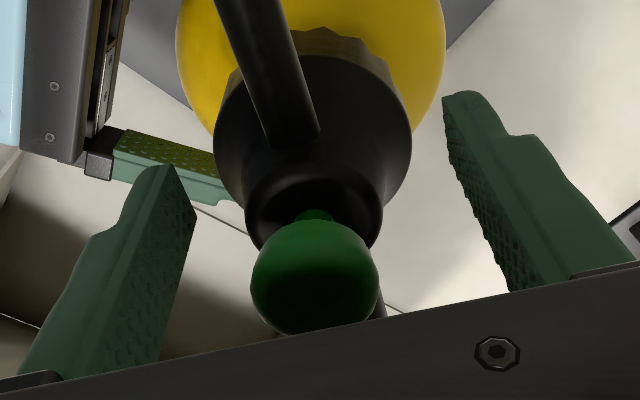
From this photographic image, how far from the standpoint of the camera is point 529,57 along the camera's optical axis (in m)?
0.359

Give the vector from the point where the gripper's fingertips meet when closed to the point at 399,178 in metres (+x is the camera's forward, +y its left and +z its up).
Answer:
(0.006, -0.026, -0.005)

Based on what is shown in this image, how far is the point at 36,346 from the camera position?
0.323 ft

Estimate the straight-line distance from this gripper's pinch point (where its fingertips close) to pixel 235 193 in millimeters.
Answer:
25

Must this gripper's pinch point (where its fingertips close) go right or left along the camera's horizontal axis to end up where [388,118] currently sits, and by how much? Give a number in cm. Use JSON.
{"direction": "right", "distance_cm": 2.1}

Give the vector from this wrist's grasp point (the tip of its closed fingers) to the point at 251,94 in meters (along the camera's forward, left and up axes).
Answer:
(-0.034, 0.013, 0.012)

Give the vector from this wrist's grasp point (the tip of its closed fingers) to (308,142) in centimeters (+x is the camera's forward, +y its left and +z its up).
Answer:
(-2.7, 0.0, 0.2)

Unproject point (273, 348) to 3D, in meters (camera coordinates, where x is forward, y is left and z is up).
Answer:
(0.067, 0.006, -0.018)

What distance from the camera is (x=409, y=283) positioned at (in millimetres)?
465

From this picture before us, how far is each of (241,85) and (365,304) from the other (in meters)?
0.071

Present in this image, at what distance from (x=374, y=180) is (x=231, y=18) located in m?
0.048

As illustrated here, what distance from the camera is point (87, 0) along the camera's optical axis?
6.84 inches

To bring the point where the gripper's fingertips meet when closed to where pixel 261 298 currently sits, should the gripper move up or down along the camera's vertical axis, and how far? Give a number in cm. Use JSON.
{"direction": "down", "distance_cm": 3.0}

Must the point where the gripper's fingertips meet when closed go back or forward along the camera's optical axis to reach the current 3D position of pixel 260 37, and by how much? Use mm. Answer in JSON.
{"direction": "back", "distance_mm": 45}

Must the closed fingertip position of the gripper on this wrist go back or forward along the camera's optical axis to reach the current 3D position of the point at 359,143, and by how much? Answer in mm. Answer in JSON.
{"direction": "back", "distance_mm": 21}

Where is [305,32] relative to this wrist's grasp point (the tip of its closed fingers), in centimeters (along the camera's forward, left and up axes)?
(1.0, 0.2, 3.9)

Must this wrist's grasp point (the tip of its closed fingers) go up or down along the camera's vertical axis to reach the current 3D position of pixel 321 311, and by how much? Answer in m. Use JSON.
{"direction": "down", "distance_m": 0.033}

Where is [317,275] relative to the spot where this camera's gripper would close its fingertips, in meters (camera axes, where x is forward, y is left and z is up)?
(-0.052, -0.002, -0.025)

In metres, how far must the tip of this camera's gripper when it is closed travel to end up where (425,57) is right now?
0.082

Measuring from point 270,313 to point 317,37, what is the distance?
85 mm
